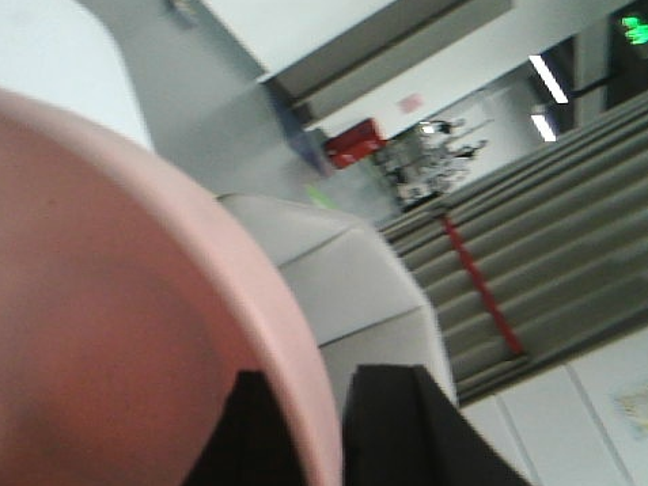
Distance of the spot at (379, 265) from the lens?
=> Approximately 100.3 centimetres
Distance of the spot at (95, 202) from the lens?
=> Approximately 13.8 centimetres
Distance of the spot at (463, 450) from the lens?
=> Approximately 8.7 centimetres
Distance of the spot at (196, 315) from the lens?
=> Approximately 15.1 centimetres
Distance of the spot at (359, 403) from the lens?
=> Approximately 9.9 centimetres
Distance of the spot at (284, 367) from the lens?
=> Approximately 8.8 centimetres
